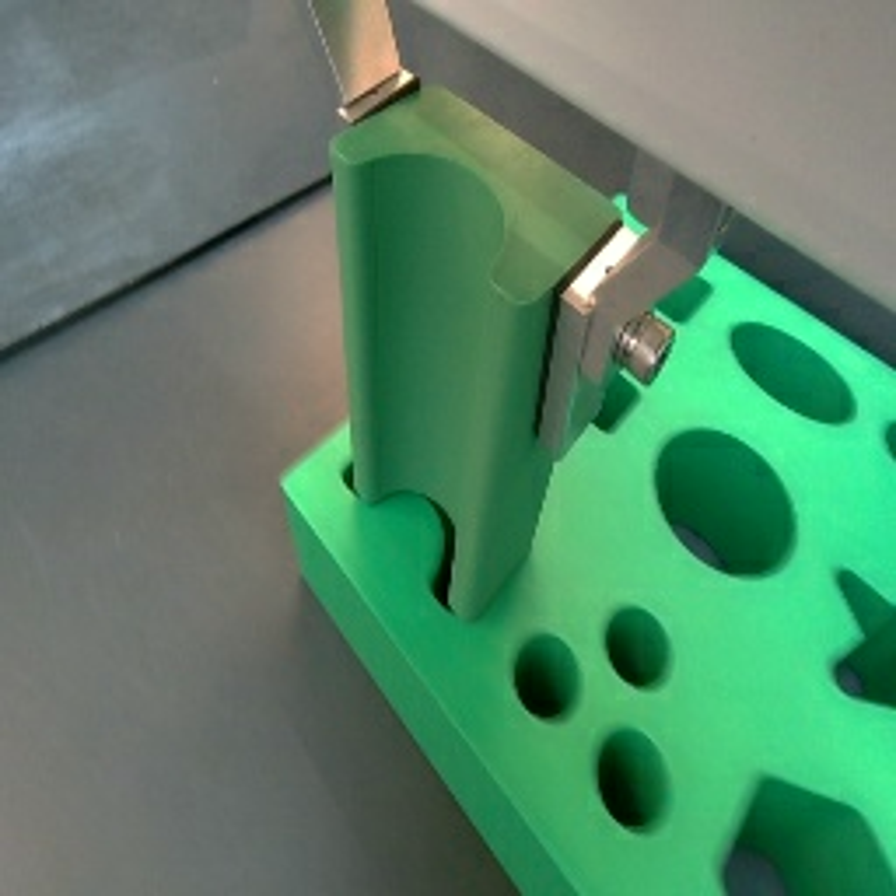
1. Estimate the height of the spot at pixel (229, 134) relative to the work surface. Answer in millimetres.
33 mm
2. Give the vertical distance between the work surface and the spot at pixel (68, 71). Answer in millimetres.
70 mm
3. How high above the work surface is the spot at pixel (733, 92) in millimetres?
187 mm
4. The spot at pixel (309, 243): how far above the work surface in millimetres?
0 mm
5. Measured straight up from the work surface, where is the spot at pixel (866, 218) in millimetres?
182 mm
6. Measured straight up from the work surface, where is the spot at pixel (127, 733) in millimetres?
0 mm
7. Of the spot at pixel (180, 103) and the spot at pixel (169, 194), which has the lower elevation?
The spot at pixel (169, 194)
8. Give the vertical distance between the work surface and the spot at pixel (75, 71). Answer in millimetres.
70 mm
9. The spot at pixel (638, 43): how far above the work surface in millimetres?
187 mm
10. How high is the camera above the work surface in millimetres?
214 mm
